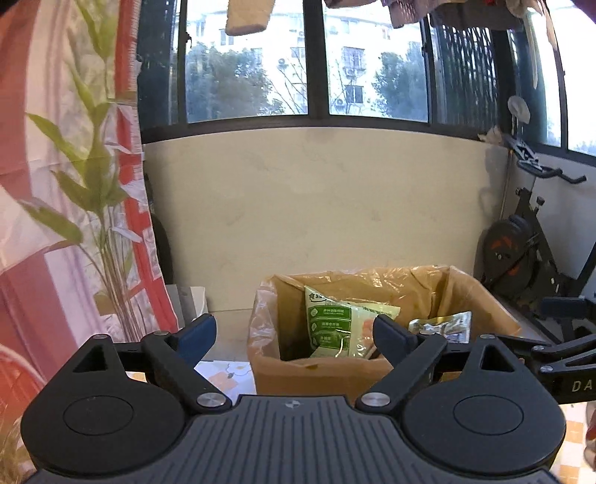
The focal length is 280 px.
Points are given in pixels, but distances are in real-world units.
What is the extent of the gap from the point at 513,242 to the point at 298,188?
127.3cm

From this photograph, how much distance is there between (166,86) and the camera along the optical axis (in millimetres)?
1209

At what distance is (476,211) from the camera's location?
1.511m

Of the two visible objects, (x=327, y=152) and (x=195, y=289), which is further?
(x=327, y=152)

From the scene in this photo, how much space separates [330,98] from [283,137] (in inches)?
15.44

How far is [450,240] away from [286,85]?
1.347m

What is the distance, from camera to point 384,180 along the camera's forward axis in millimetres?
1399

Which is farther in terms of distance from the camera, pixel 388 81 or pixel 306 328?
pixel 388 81

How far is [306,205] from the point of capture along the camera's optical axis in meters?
1.400

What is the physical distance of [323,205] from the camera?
141.2cm

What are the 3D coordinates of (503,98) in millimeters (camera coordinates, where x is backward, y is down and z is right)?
(-1346, -1126, 1514)

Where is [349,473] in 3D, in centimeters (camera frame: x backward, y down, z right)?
(-3.9, 4.0, 1.0)

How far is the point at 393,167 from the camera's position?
137.8 cm

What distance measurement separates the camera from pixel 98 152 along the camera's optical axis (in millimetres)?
438

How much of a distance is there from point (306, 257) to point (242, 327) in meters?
0.519

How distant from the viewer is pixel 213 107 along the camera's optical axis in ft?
4.256

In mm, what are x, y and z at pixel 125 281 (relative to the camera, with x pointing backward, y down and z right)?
(-558, 63, -387)

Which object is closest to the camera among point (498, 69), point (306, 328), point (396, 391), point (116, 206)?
point (396, 391)

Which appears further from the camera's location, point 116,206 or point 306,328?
point 116,206

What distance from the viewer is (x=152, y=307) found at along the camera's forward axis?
26.43 inches

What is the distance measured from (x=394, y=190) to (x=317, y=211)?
44.5cm

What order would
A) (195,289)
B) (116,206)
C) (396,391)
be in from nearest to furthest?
1. (396,391)
2. (116,206)
3. (195,289)

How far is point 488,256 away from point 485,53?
1.528 m
